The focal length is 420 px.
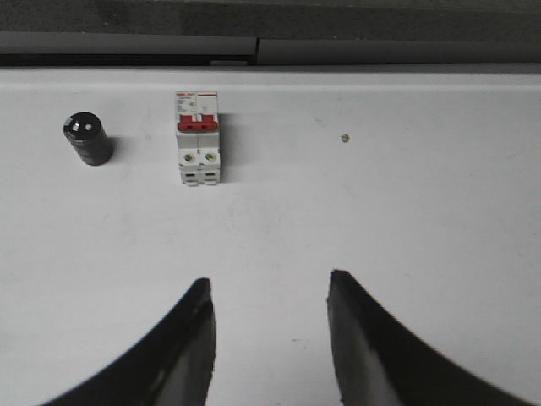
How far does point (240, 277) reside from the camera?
1.190ft

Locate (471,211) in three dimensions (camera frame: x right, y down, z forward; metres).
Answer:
(0.201, 0.018, 0.414)

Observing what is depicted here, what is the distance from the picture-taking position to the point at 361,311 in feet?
0.293

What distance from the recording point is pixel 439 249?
0.393 m

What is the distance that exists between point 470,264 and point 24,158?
422mm

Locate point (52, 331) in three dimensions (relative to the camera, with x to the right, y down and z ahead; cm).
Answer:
(-16.8, 10.8, 32.9)

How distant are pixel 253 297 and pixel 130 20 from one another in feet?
0.861

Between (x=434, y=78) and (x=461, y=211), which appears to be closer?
(x=461, y=211)

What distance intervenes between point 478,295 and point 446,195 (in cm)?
9.9

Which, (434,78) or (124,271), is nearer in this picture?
(124,271)

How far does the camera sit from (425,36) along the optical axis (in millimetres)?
415

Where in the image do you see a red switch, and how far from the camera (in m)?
(196, 138), 0.345 m

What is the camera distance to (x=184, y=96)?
1.150 ft

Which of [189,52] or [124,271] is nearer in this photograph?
[124,271]

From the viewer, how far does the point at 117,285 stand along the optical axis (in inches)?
13.73

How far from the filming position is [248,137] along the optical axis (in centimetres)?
42.1

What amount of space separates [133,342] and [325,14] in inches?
12.80

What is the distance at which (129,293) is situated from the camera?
347mm
